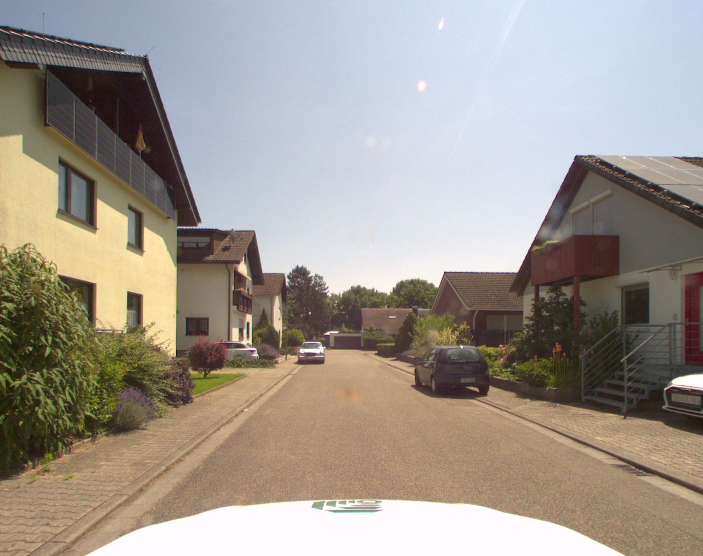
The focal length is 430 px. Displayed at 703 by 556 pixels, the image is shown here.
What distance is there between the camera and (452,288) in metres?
31.2

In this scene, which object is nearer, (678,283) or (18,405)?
(18,405)

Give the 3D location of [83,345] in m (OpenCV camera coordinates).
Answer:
(-3.78, 0.94, 5.91)

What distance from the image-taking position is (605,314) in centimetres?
1328

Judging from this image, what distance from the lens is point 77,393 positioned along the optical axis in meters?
5.61

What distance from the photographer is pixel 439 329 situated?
26989 mm

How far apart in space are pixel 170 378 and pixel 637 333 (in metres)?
12.0

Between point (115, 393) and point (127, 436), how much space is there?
1.27 metres

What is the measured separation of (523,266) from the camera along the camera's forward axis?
18.2m

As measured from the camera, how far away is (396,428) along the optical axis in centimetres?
693

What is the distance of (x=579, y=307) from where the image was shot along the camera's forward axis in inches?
585

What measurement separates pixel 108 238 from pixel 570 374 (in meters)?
13.2

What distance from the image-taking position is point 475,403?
10.4m

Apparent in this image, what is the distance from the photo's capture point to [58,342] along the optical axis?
5.23 metres

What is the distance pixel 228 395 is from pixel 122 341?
12.6ft

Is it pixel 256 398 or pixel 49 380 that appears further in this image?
pixel 256 398

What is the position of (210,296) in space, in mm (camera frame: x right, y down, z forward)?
(-9185, 1269, 27814)

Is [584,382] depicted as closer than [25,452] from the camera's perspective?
No

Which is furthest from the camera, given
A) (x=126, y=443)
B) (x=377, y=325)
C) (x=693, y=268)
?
(x=377, y=325)

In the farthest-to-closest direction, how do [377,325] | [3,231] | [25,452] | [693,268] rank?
[377,325]
[693,268]
[3,231]
[25,452]

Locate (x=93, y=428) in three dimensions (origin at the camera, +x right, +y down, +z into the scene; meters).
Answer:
(-3.94, 2.26, 6.24)

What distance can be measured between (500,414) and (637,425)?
2344mm

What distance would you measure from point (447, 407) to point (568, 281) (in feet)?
28.2
